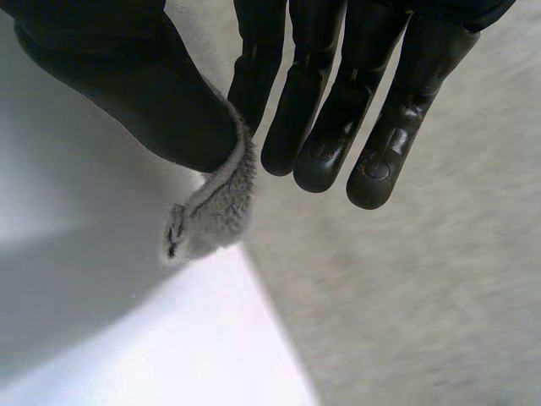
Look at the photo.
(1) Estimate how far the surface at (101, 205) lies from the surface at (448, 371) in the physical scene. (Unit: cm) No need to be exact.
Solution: ~58cm
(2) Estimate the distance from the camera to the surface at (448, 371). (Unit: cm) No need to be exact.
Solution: ~54cm
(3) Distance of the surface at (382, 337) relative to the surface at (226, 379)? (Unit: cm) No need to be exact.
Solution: ~28cm
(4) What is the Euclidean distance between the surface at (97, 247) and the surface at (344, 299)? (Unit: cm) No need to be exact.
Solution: ~40cm
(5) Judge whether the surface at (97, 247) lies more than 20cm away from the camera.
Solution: yes
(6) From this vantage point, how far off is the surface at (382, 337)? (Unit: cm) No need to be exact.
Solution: ~56cm
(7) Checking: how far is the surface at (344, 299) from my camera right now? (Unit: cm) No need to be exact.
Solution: ~58cm
